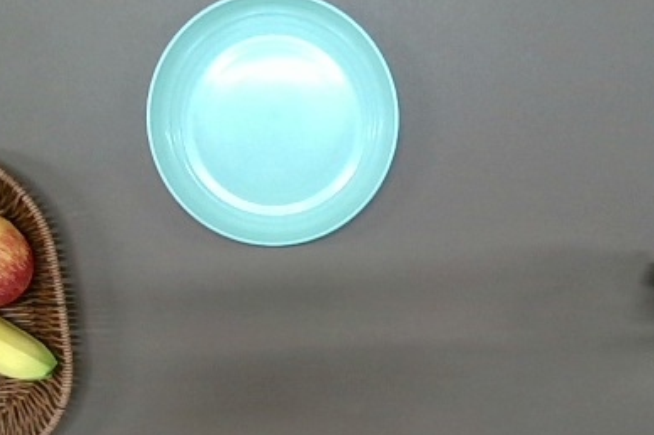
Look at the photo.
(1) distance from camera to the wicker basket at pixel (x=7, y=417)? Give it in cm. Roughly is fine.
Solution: Estimated at 57 cm.
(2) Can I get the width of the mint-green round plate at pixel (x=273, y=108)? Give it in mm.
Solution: That'd be about 196 mm.
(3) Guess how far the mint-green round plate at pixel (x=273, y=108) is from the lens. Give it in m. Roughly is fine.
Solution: The depth is 0.53 m.
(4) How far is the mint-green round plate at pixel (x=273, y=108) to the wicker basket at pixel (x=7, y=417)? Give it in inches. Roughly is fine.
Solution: Roughly 14 in.
